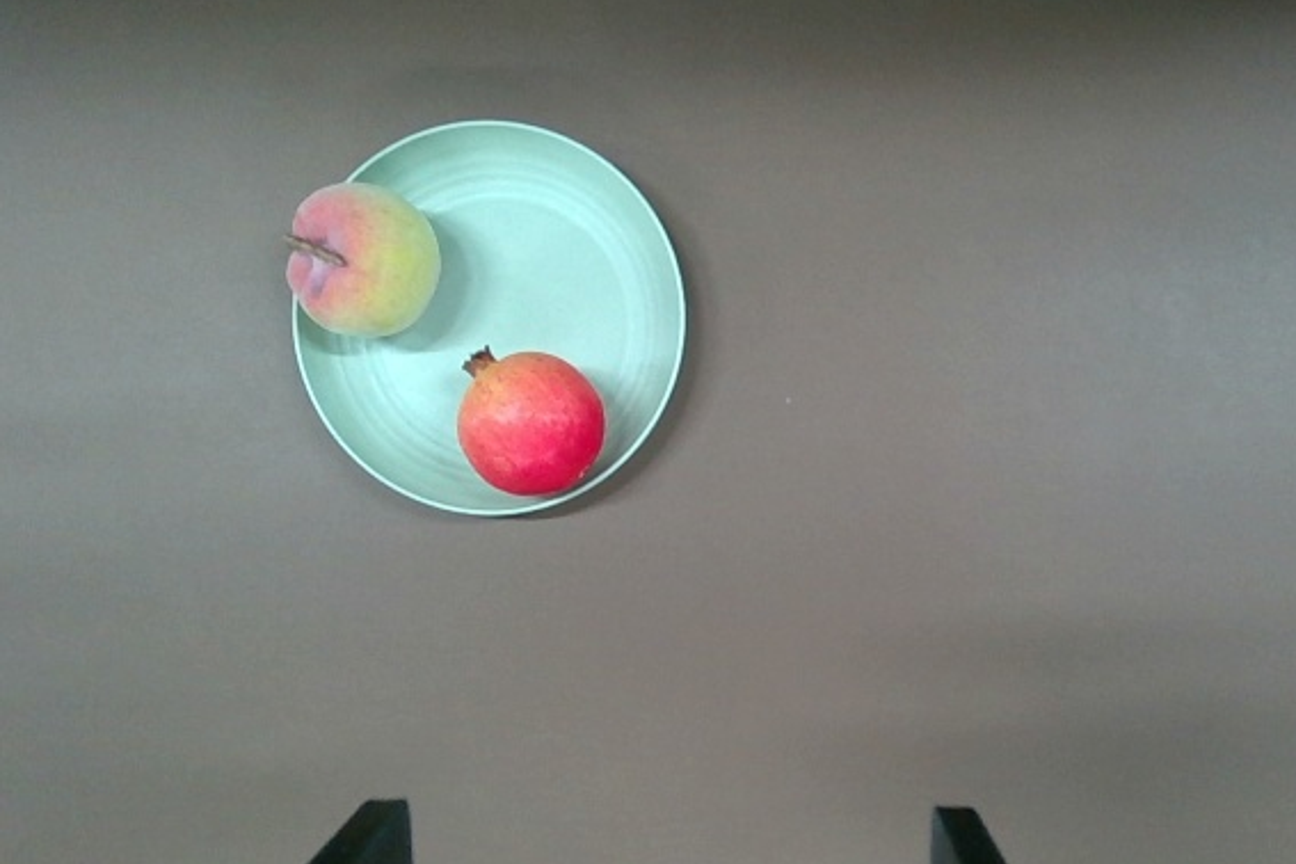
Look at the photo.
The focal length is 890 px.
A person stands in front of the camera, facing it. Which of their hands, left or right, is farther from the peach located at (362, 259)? Left.
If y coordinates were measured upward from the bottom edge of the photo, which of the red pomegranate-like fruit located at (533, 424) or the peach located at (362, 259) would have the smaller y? The red pomegranate-like fruit.
